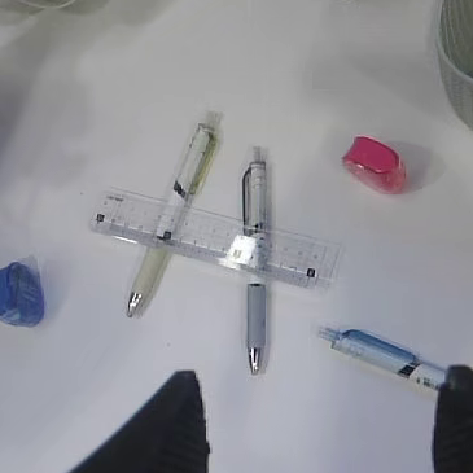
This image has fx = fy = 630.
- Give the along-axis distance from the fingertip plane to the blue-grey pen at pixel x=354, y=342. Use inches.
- 8.8 in
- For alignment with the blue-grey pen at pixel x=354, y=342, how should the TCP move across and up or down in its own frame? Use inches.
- 1.1 in to the right, then 5.2 in down
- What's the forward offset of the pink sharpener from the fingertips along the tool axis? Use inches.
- 10.5 in
